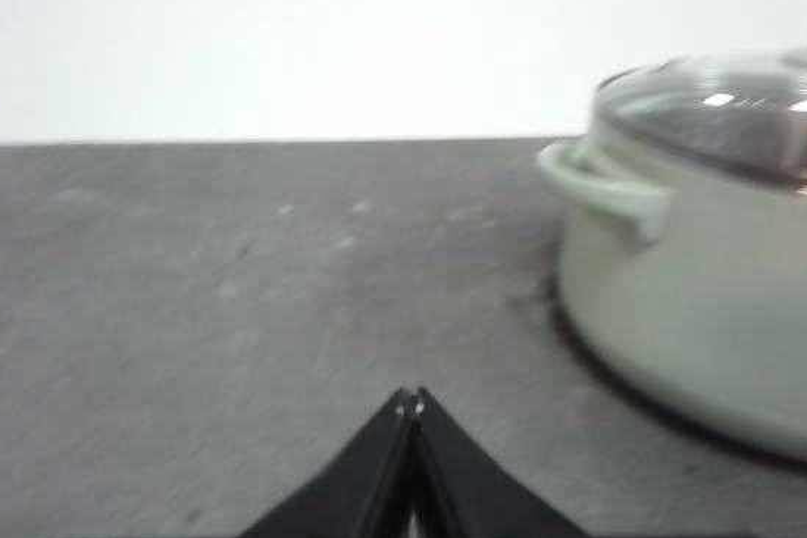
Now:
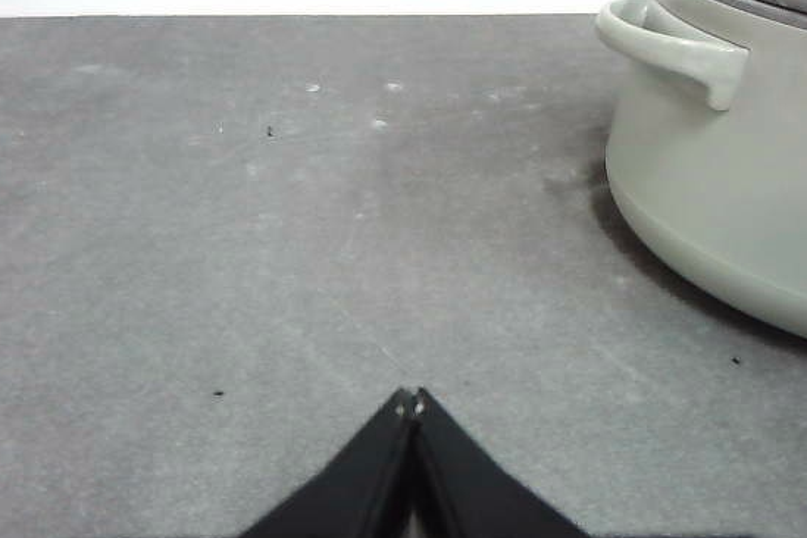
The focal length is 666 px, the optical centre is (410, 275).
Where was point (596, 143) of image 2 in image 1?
[550, 260]
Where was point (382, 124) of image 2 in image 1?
[350, 243]
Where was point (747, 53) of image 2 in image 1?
[670, 195]
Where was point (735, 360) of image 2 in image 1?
[689, 469]
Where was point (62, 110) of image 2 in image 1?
[41, 236]
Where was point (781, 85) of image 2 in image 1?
[703, 220]
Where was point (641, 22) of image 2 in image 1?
[577, 165]
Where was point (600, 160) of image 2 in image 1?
[553, 279]
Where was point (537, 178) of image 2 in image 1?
[497, 294]
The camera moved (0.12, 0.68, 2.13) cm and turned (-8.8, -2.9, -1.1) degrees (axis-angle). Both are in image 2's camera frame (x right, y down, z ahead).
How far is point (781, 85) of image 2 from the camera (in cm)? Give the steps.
Match in image 1: (703, 220)
Lens distortion: small
Without the rotation = (703, 220) rotated by (8.8, 2.9, 1.1) degrees = (754, 118)
Disparity in y = 118 - 85 = 33 px
Pixels from centre = 118 - 275 = -157 px
Depth = (focal length × move down - pixels from centre × move ahead) / disparity = (666 × 0.68 - (-157) × 2.13) / 33 = (452.88 - (-334.41)) / 33 = 787.29 / 33 = 23.9 cm
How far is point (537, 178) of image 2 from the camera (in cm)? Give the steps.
Match in image 1: (497, 294)
Lens distortion: small
Without the rotation = (497, 294) rotated by (8.8, 2.9, 1.1) degrees = (533, 193)
Disparity in y = 193 - 178 = 15 px
Pixels from centre = 193 - 275 = -82 px
Depth = (focal length × move down - pixels from centre × move ahead) / disparity = (666 × 0.68 - (-82) × 2.13) / 15 = (452.88 - (-174.66)) / 15 = 627.54 / 15 = 41.8 cm
